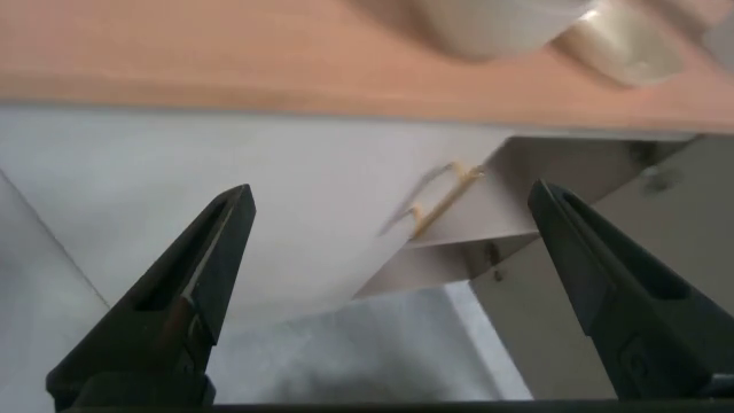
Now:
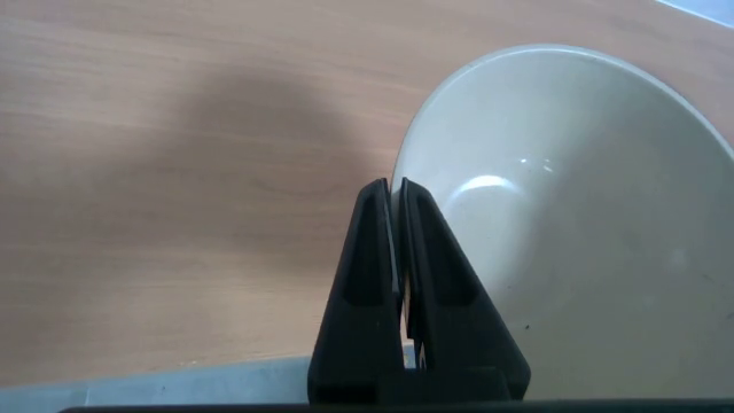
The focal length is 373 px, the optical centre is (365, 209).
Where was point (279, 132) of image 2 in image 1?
out of view
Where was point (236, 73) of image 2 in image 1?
out of view
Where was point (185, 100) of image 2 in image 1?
out of view
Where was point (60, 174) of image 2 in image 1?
out of view
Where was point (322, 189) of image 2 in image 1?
out of view
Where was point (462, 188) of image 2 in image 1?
out of view
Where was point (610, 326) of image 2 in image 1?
out of view
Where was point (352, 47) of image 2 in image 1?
out of view
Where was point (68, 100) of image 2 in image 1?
out of view
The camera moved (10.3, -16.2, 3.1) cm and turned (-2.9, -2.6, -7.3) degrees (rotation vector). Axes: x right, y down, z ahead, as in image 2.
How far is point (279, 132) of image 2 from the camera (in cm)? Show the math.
Match in image 1: out of view, so can't triangulate
Depth by eye ≈ 23.6 cm
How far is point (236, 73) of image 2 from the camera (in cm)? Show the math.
Match in image 1: out of view, so can't triangulate
Depth by eye ≈ 24.5 cm
